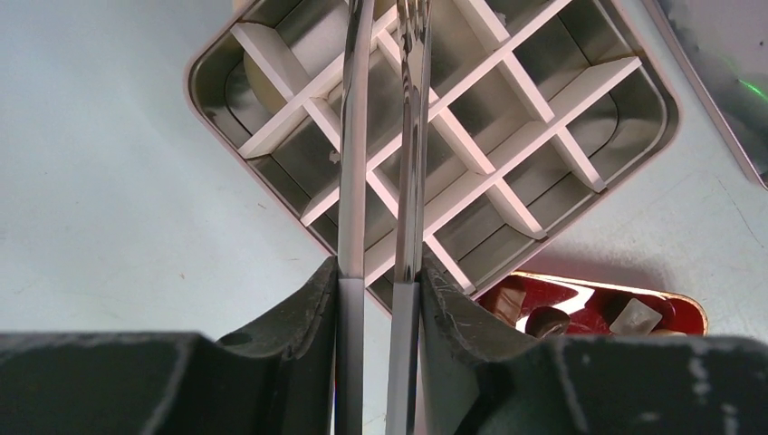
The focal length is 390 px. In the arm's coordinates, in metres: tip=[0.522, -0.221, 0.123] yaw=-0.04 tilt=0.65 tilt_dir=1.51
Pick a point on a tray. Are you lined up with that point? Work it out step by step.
Tray: at (582, 130)
Going straight down, the gripper lands at: (379, 211)
Offset right in the image: about 0.128 m
Offset up in the image: about 0.049 m
Image right, in the arm's axes = (cos(yaw), sin(yaw)) = (cos(-0.04), sin(-0.04)) = (0.999, -0.040)
Image up, in the arm's axes = (-sin(yaw), cos(yaw)) = (0.040, 0.999)
Move = offset right * image right + offset up * image up = 0.128 * (0.999, -0.040) + 0.049 * (0.040, 0.999) = (0.130, 0.044) m
Target = tip + move = (0.522, -0.221) + (0.130, 0.044) = (0.652, -0.177) m
Length of the move = sqrt(0.130^2 + 0.044^2) = 0.137 m
Lined up (within 0.02 m)? 0.137 >= 0.02, so no
